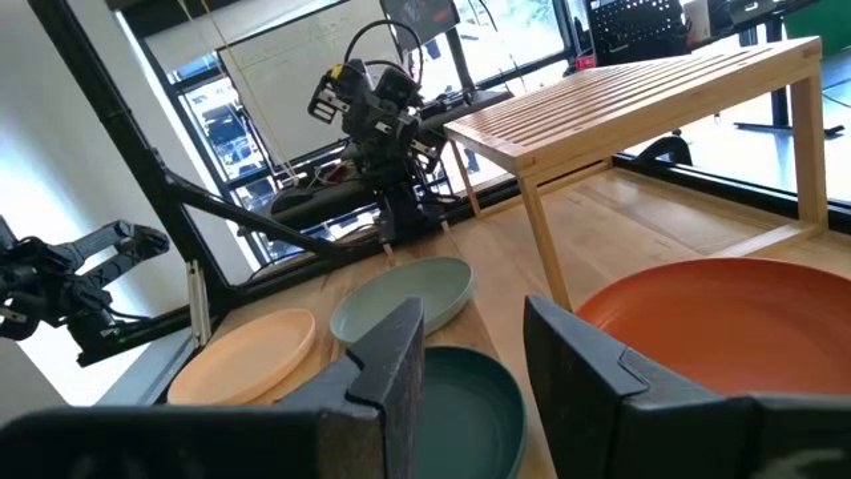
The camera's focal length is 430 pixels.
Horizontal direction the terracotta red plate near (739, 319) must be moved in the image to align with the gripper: left.
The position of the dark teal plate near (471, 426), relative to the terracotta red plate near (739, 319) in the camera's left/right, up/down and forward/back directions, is 19.8 cm to the left, 7.8 cm down and 0.1 cm forward.
